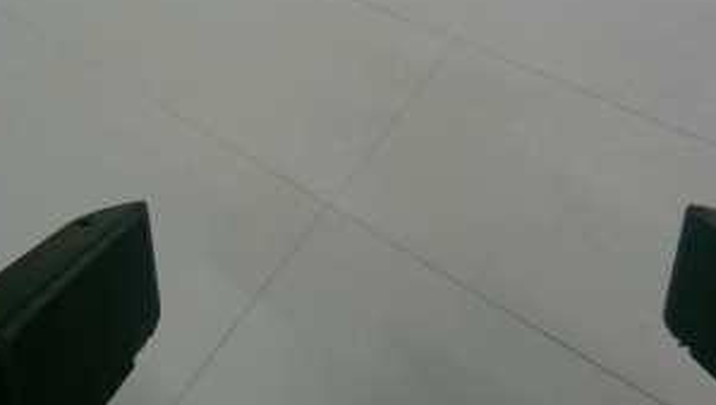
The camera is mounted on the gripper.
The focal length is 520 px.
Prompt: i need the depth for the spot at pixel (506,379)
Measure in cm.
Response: approx. 16.1 cm

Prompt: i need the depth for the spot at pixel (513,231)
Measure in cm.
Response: approx. 18.2 cm

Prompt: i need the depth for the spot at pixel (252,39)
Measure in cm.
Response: approx. 23.8 cm

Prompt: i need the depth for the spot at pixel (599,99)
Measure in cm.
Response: approx. 20.1 cm

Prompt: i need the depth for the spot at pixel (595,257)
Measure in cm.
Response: approx. 17.4 cm

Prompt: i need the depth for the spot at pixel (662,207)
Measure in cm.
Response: approx. 17.8 cm

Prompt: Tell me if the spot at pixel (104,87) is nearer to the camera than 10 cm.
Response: nope

